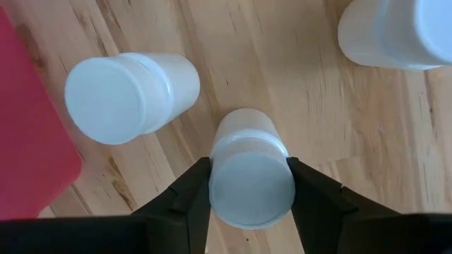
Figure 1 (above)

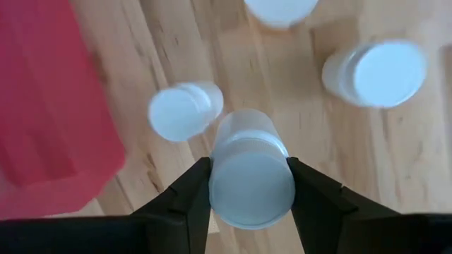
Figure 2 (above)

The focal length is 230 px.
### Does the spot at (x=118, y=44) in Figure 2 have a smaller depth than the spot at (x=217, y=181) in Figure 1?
no

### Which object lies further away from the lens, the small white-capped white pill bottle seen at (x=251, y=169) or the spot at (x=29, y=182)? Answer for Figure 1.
spot at (x=29, y=182)

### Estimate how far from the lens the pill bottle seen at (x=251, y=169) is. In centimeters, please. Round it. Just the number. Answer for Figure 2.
9

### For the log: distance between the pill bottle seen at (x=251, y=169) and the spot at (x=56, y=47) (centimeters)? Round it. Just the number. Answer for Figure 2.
19

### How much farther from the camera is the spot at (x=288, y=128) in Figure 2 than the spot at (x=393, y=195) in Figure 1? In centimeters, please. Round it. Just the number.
5

